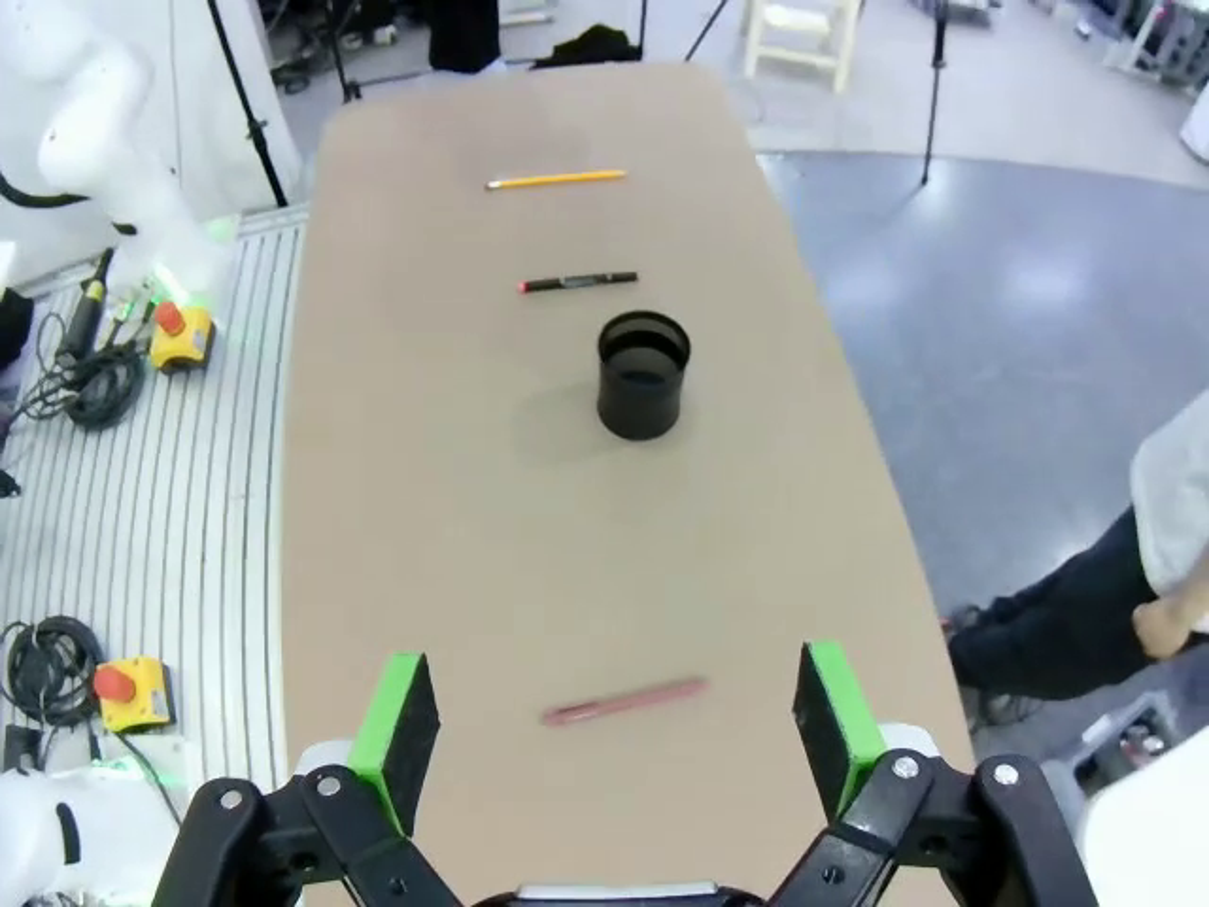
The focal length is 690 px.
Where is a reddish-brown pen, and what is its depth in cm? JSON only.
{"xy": [682, 688], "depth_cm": 55.6}
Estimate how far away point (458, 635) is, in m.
0.576
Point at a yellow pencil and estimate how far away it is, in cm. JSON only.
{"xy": [594, 174], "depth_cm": 82.8}
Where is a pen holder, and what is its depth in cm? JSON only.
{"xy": [645, 348], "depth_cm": 62.8}
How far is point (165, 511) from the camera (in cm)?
76.6
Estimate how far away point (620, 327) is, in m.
0.611
